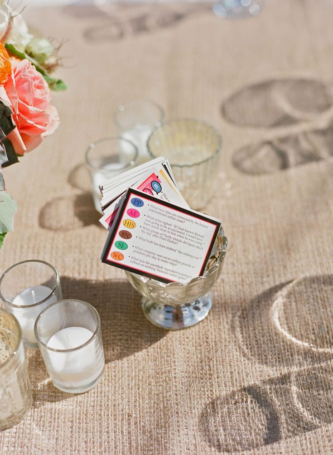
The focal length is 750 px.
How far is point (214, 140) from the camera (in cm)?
75.5
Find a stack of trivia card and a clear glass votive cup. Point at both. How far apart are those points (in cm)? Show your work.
Stack of trivia card: at (155, 225), depth ≈ 58.4 cm
Clear glass votive cup: at (72, 345), depth ≈ 58.6 cm
Gap in the image plane ≈ 11.4 cm
Depth gap = 58.6 - 58.4 = 0.2 cm
Straight-line distance = √(gap in the image plane² + depth gap²) = √(11.4² + 0.2²) = 11.4 cm
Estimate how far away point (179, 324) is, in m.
0.643
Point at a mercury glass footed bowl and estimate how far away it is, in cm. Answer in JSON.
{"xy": [179, 295], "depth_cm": 59.6}
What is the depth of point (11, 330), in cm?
56.7
